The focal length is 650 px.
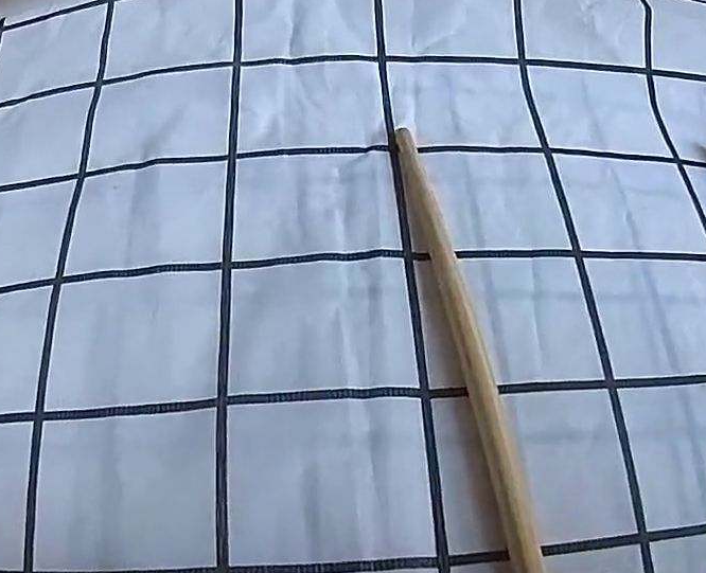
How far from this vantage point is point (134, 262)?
0.17 m

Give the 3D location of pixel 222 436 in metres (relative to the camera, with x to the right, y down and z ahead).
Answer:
(-0.030, 0.033, 0.142)

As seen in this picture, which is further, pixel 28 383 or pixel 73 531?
pixel 28 383

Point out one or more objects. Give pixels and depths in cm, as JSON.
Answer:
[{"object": "checked cloth", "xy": [165, 366], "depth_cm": 15.2}]

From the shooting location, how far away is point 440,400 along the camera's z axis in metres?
0.15

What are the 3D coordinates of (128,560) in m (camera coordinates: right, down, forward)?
(-0.050, 0.058, 0.126)

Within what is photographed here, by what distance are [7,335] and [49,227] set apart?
0.118 ft

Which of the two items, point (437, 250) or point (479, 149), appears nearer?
point (437, 250)

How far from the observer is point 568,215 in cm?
18.0

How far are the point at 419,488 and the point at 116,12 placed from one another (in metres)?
0.19

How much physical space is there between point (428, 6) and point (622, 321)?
125 millimetres

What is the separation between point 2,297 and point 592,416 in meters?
0.16

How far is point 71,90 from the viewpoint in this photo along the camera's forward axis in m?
0.20

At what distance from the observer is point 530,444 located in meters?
0.14

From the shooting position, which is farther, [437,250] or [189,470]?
[437,250]

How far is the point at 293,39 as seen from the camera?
20.9 centimetres

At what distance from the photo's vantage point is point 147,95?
0.20 metres

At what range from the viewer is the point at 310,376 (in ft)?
0.49
